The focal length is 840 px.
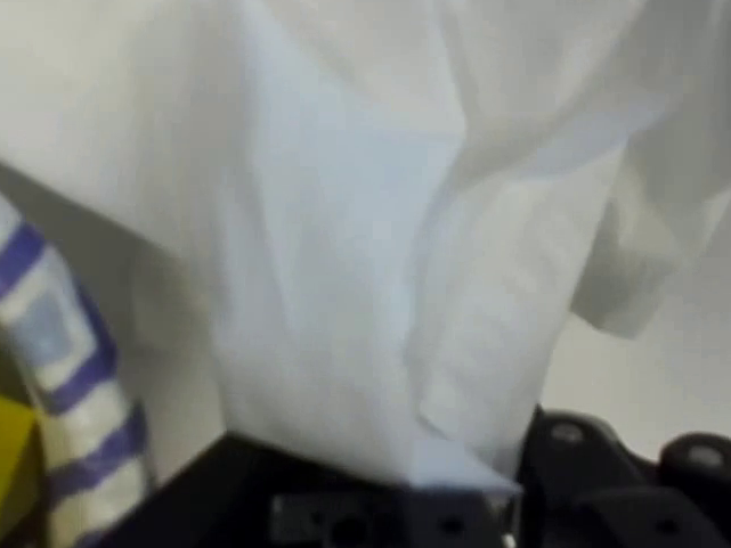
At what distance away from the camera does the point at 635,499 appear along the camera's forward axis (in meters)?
0.10

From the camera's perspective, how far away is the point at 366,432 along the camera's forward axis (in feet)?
0.38

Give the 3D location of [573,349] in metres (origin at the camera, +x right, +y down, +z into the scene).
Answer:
(0.044, 0.016, 0.182)

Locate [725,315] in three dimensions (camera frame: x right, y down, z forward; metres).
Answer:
(0.076, 0.009, 0.184)

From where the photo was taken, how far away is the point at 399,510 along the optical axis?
9.9cm

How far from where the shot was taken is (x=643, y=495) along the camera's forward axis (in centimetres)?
10.4

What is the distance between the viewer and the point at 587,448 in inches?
4.88

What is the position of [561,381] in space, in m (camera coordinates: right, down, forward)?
(0.042, 0.023, 0.184)

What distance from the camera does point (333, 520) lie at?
11.9cm

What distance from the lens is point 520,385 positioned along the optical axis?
128 millimetres

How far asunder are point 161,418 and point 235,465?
2.05 inches

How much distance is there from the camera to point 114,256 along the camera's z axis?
0.15 meters

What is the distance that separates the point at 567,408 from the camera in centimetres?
18.7
